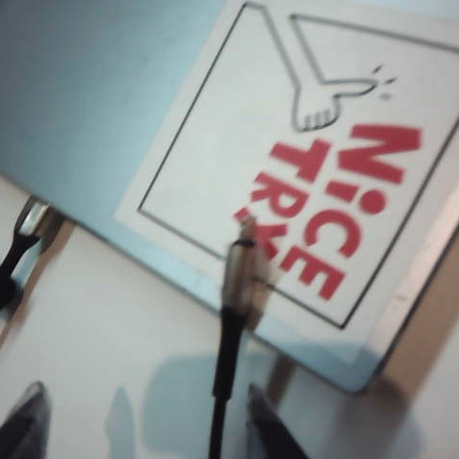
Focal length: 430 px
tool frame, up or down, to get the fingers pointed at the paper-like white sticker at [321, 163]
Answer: up
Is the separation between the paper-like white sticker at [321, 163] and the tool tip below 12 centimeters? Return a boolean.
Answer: true
